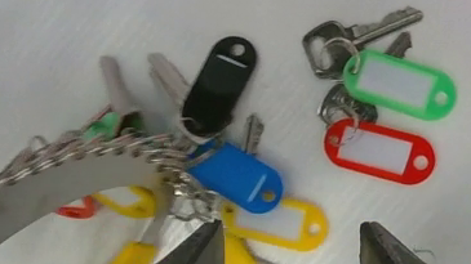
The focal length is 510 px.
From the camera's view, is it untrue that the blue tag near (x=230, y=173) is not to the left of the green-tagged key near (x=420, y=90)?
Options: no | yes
yes
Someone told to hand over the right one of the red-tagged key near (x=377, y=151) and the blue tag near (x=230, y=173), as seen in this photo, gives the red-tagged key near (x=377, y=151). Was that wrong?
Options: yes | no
no
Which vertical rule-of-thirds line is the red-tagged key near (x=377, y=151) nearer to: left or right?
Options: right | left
right
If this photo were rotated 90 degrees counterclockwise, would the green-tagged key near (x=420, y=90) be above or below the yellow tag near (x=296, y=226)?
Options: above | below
above
